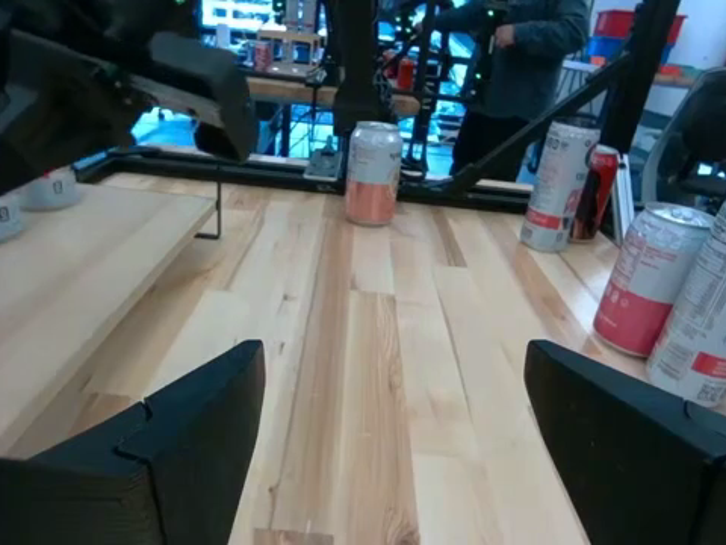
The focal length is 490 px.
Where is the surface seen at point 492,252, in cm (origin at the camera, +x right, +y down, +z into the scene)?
(15.4, -2.4, 59.0)

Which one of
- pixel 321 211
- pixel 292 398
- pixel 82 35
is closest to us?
pixel 82 35

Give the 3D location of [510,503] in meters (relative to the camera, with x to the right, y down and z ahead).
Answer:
(0.082, 0.128, 0.271)

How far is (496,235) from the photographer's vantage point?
64.4 cm

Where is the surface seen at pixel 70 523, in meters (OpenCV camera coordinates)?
(-0.027, 0.023, 0.044)

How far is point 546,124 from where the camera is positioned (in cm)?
66.9

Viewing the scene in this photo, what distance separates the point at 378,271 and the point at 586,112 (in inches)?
15.13

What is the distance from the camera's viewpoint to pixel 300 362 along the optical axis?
359mm

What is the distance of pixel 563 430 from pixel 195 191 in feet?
2.142

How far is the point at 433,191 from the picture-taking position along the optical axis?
72.2cm

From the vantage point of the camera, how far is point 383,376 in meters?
0.358

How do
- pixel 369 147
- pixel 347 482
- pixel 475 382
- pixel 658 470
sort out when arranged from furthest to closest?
pixel 369 147 > pixel 475 382 > pixel 347 482 > pixel 658 470

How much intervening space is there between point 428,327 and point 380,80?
0.361m

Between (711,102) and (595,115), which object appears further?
(711,102)

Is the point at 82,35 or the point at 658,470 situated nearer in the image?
the point at 658,470

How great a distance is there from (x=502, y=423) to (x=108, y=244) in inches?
13.23

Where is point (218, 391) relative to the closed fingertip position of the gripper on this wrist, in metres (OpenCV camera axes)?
(-0.031, -0.001, -0.032)

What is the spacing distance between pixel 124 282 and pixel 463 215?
0.478 m

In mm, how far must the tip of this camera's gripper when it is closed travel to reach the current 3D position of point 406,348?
285

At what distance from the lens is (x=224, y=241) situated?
533mm

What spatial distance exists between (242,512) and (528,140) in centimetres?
60.9

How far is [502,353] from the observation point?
0.402 metres

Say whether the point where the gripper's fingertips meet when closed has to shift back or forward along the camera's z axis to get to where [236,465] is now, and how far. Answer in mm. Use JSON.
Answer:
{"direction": "back", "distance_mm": 23}

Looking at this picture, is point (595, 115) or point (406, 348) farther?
point (595, 115)

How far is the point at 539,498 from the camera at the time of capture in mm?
276

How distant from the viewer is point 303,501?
0.255 m

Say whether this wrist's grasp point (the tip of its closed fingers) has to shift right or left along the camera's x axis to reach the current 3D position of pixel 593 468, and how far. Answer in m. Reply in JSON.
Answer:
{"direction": "right", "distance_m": 0.032}
